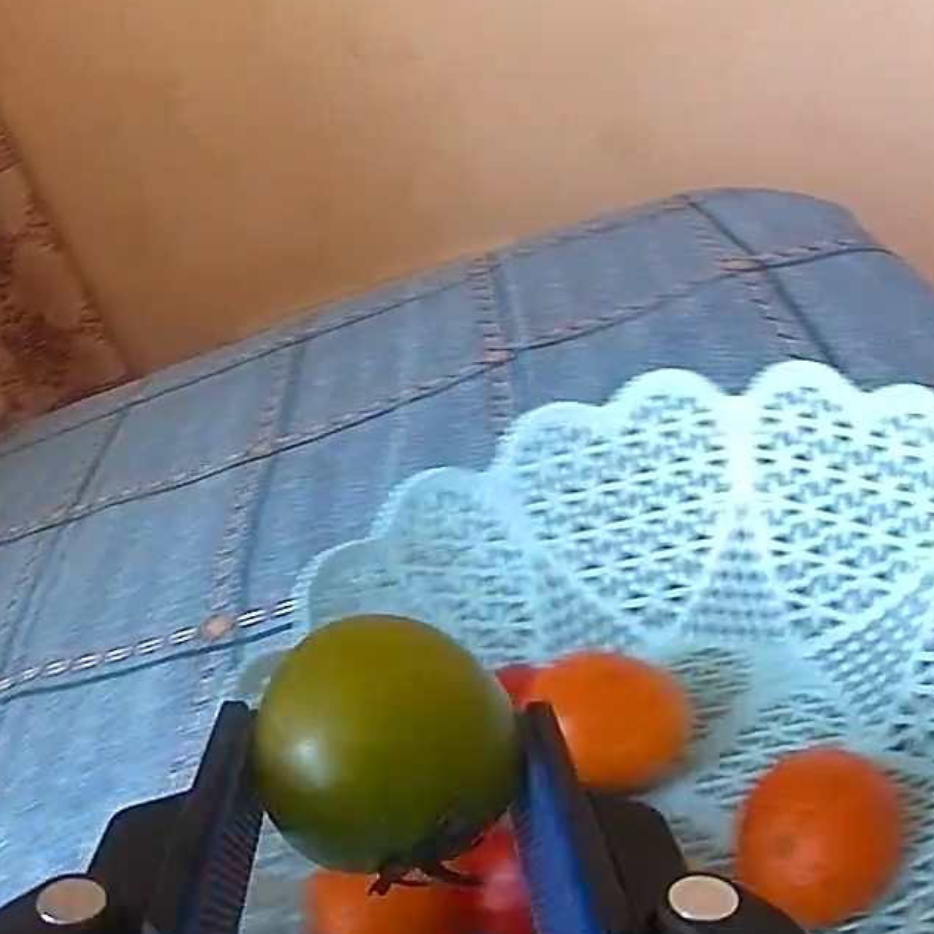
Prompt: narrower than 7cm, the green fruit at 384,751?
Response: Yes

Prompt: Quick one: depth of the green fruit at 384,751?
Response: 10.5cm

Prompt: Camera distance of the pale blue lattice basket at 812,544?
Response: 23.4cm

